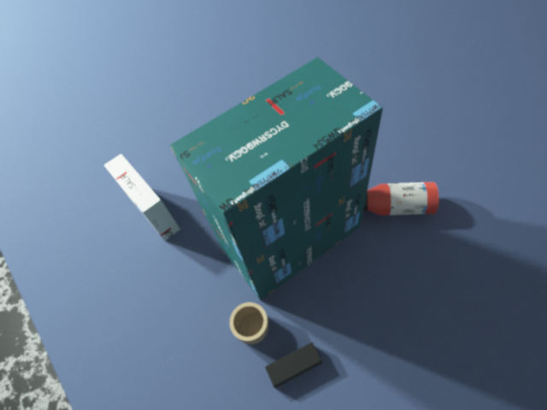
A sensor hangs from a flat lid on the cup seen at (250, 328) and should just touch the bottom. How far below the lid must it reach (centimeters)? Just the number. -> 2.8
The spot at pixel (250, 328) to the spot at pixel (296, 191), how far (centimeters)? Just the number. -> 22.4
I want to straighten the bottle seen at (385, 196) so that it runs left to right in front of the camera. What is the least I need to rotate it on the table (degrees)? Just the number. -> 1
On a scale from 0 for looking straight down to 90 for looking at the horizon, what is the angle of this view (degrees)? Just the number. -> 31
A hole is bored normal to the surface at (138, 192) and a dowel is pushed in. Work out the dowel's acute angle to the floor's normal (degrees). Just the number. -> 0
